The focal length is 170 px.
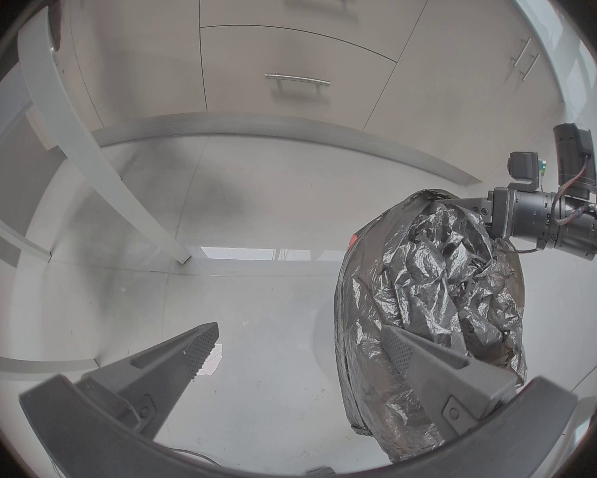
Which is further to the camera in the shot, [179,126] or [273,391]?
[179,126]

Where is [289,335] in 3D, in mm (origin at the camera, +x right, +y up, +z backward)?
(-17, -181, -303)

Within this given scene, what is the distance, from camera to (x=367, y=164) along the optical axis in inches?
23.04

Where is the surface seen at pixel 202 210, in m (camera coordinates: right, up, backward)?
(-0.227, 0.069, -0.378)

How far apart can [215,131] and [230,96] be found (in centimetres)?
17.7

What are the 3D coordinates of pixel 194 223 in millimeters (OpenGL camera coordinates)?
(-237, 35, -359)

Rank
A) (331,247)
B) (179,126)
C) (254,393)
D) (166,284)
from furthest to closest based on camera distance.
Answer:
(179,126)
(331,247)
(166,284)
(254,393)

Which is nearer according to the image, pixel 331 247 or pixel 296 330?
pixel 296 330

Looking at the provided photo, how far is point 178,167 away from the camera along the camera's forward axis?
16.48 inches

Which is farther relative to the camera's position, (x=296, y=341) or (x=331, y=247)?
(x=331, y=247)

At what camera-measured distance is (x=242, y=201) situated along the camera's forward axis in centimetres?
40.9

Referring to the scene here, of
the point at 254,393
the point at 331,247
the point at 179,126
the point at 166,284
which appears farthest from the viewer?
the point at 179,126

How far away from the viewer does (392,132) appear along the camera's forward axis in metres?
0.475

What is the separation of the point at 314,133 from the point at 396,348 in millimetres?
624

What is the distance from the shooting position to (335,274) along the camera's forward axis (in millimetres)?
377

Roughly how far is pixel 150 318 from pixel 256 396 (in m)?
0.250

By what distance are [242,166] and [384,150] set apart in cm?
53.9

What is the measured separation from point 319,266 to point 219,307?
22.0 cm

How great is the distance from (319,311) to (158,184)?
0.517 meters

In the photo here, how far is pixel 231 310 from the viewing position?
0.989ft

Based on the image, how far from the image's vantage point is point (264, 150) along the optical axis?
508 mm

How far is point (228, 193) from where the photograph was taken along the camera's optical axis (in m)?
0.412

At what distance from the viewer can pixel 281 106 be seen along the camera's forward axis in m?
0.400
